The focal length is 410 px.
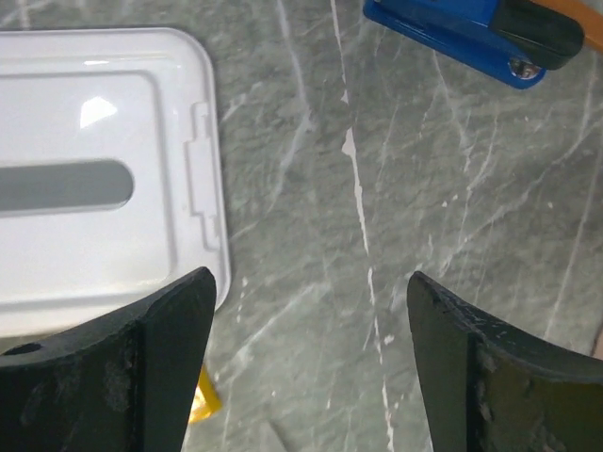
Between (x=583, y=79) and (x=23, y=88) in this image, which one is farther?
(x=583, y=79)

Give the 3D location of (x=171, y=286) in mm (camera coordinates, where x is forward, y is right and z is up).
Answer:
(121, -38, -18)

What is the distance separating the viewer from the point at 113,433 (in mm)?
81

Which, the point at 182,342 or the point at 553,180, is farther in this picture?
the point at 553,180

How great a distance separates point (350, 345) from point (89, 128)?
0.844 feet

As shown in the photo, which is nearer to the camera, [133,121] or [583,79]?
[133,121]

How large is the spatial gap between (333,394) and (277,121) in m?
0.23

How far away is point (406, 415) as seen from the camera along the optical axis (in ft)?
1.13

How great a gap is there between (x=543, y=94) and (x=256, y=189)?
24.6 cm

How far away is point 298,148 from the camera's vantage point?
318 millimetres

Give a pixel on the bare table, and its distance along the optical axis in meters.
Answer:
(305, 282), 0.329 meters

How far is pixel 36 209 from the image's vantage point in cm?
30.1

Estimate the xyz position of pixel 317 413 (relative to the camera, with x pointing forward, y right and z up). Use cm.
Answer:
(34.2, 1.4, -15.9)

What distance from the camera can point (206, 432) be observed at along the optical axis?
0.34 m

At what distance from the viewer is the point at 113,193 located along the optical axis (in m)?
0.30

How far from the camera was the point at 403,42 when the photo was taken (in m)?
0.31

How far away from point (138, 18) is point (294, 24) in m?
0.11

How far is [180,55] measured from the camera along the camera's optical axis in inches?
11.59
